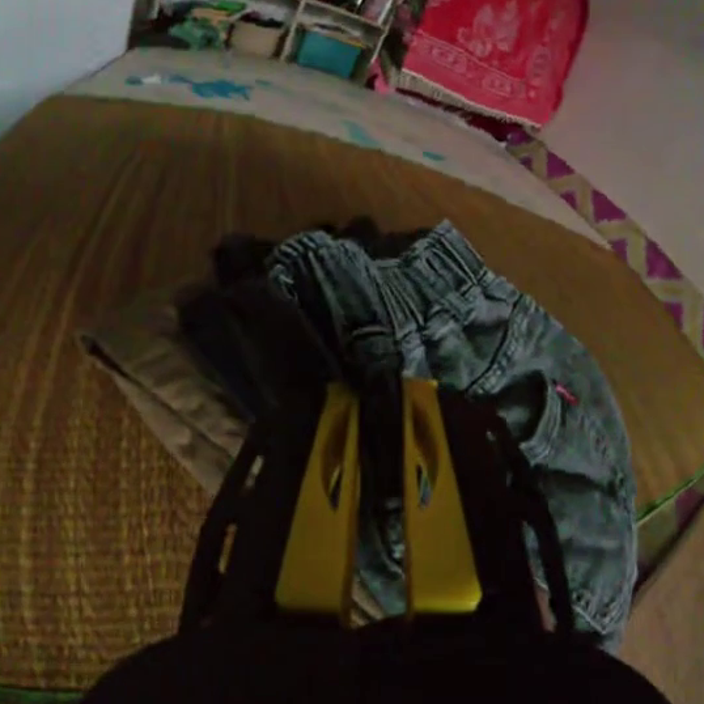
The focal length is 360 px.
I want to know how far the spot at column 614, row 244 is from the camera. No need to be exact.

151 cm

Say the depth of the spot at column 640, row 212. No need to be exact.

139 cm

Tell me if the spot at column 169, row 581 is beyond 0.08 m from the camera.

yes

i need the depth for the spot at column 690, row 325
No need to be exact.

120 cm

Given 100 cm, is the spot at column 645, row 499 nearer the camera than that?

yes

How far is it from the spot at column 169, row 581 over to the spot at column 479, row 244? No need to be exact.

75 cm

